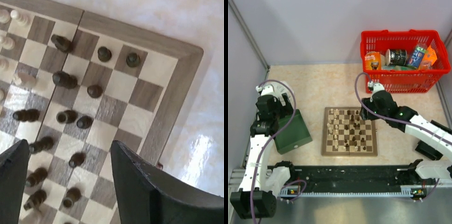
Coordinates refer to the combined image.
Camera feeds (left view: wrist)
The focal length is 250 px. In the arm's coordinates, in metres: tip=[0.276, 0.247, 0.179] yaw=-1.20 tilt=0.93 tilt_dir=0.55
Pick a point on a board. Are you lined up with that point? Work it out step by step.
Board: pixel (135, 37)
Spot straight below the gripper: (99, 134)
Gap right in the image ~ 0.042 m
Gap up in the image ~ 0.111 m
Image right, in the arm's axes = (cos(yaw), sin(yaw)) = (cos(-1.20), sin(-1.20)) = (0.362, -0.932)
Image up, in the arm's axes = (-sin(yaw), cos(yaw)) = (0.932, 0.362)
Move = gap right * image right + gap up * image up = 0.042 * (0.362, -0.932) + 0.111 * (0.932, 0.362) = (0.119, 0.001) m
Goal = tip + move = (0.276, 0.247) + (0.119, 0.001) = (0.395, 0.248) m
Length of the move = sqrt(0.119**2 + 0.001**2) = 0.119 m
Lined up (within 0.02 m)? 0.119 >= 0.02, so no
